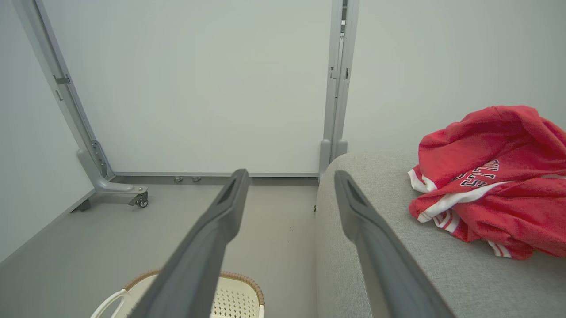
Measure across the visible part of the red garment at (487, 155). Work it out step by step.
Actual size ≈ 15.5 cm
Endpoints: (487, 108), (487, 241)
Size in the image = 241 - 108 = 133 px
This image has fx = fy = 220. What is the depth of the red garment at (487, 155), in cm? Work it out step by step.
Distance = focal length * actual size / size in the image = 220 * 15.5 / 133 = 25.6 cm
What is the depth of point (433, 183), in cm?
28.4
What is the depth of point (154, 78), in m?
0.775
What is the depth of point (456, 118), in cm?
78.3
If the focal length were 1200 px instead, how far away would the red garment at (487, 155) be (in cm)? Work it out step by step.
Distance = focal length * actual size / size in the image = 1200 * 15.5 / 133 = 139.8 cm
